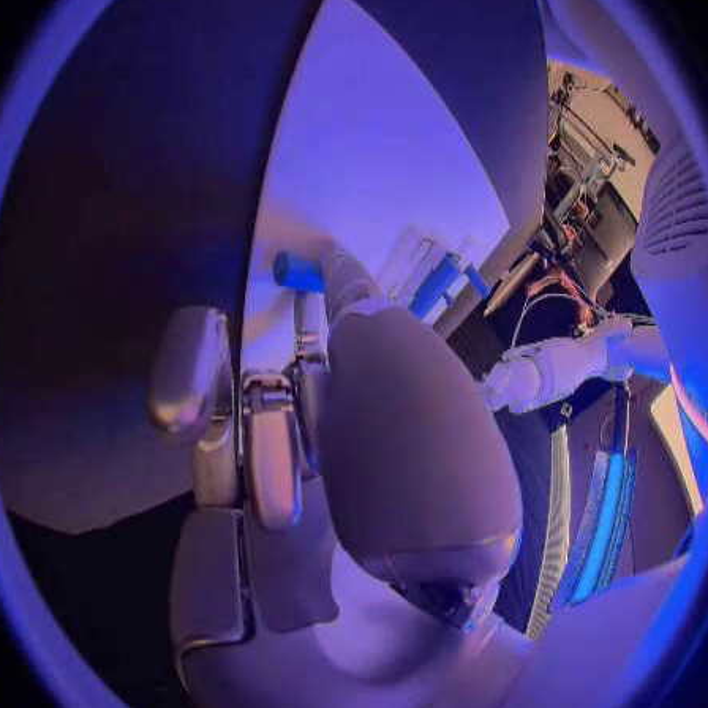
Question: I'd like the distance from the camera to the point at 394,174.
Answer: 10 cm.

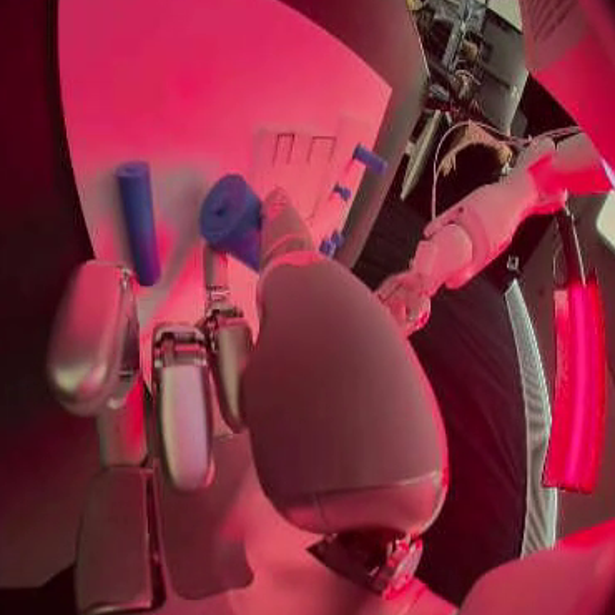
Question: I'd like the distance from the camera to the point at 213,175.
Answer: 11 cm.

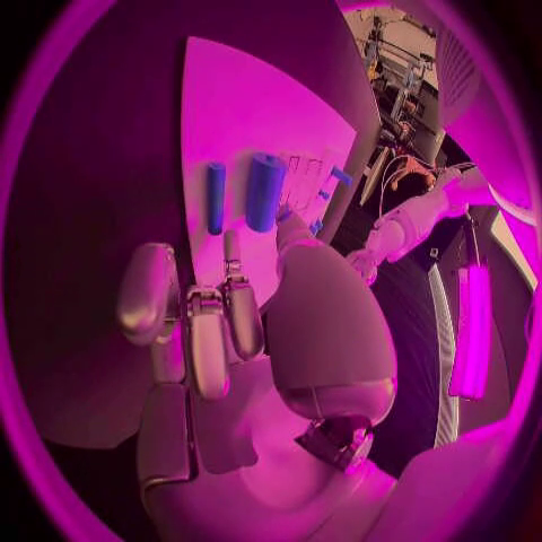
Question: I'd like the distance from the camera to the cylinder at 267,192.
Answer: 13 cm.

